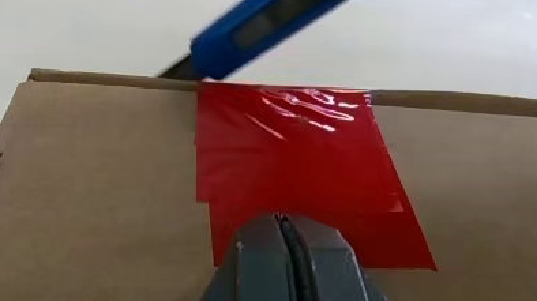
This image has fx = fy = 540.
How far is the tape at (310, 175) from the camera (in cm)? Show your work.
True span ≈ 4.5 cm
Edge pixels: (197, 173), (399, 177)
Apparent span = √((399 - 197)² + (177 - 173)²) = 202 px
Depth = focal length · true span / apparent span = 540 · 4.5 / 202 = 12.0 cm
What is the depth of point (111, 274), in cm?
9.8
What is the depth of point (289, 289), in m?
0.070
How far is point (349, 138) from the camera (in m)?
0.129
